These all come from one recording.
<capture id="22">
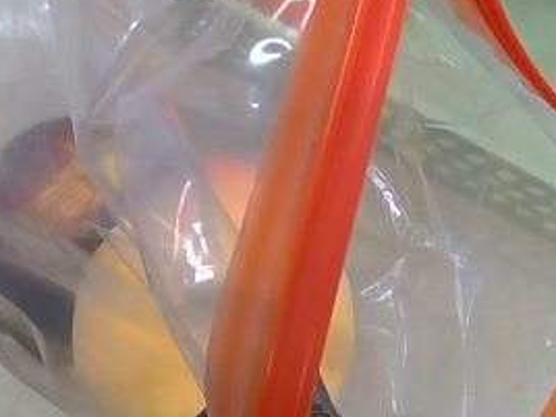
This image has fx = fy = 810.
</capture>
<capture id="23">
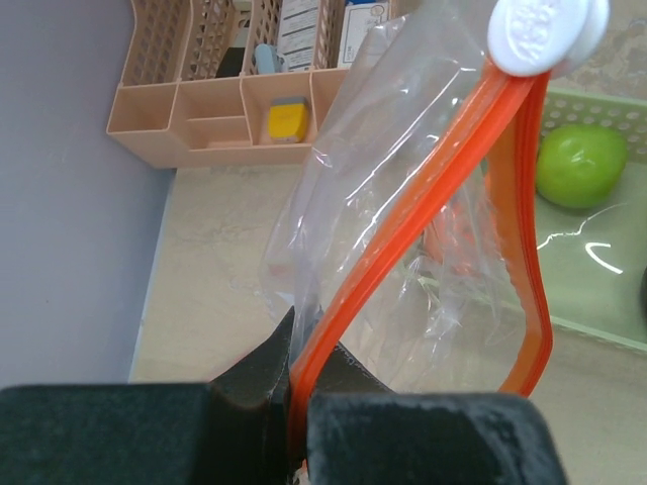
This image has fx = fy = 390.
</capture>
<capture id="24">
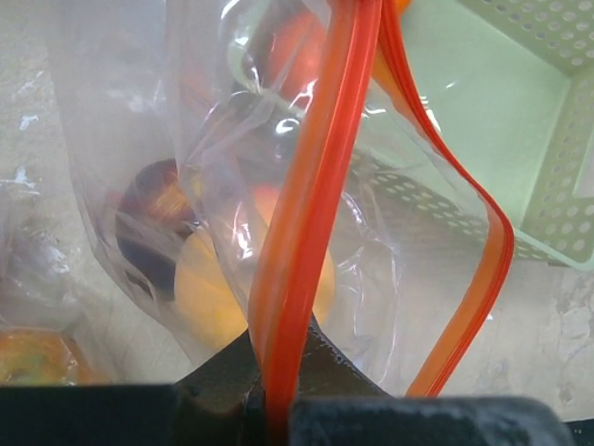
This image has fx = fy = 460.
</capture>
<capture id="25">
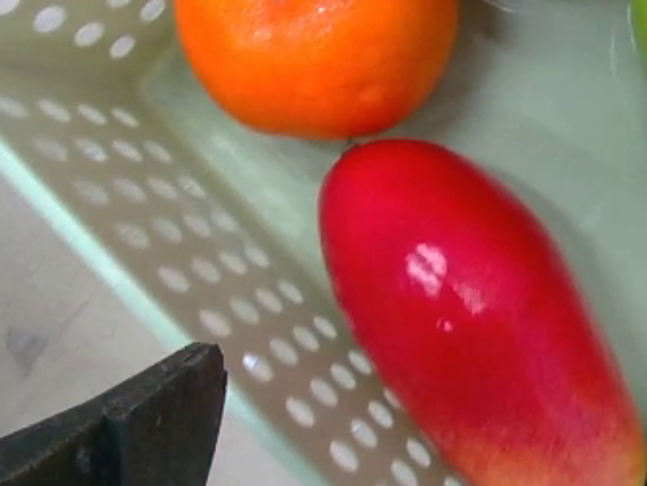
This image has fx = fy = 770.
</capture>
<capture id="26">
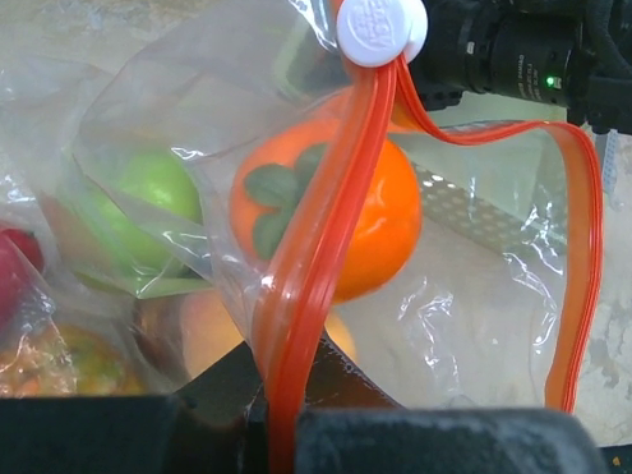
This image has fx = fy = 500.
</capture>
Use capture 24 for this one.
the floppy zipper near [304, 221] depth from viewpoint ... 7.3cm.
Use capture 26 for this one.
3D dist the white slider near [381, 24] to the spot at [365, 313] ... 34.5cm.
